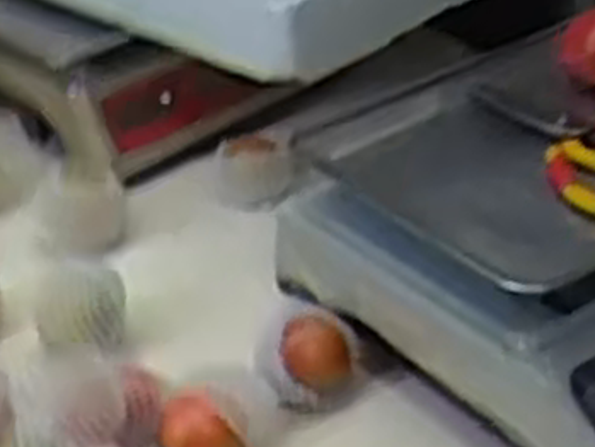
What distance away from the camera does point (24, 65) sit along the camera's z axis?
107.9 centimetres

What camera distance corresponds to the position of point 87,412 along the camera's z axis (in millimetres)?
768

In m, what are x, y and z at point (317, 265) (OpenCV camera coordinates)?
(0.013, 0.027, 0.874)

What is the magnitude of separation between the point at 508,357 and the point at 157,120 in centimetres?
48.5

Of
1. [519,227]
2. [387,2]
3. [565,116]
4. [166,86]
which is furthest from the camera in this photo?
[166,86]

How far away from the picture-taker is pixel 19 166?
1.174 m

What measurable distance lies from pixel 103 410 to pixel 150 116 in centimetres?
39.0

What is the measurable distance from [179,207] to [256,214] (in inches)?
2.40

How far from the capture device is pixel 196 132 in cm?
113.8

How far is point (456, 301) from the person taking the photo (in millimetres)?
750

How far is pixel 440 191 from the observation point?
2.709ft

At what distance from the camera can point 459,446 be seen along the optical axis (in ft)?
2.583

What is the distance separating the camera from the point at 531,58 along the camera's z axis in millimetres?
925

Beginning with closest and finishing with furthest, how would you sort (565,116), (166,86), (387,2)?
(565,116), (387,2), (166,86)

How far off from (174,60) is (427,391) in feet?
1.306

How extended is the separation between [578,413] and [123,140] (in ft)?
1.710

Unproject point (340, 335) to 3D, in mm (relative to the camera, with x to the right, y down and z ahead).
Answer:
(27, 70, 851)

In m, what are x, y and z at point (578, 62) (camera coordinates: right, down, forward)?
(0.188, -0.108, 0.907)

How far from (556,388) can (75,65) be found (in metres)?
0.530

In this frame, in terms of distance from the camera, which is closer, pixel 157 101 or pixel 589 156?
pixel 589 156

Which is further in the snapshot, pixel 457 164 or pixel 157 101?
pixel 157 101

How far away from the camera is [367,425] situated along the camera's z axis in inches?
32.08

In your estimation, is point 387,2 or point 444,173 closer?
point 444,173
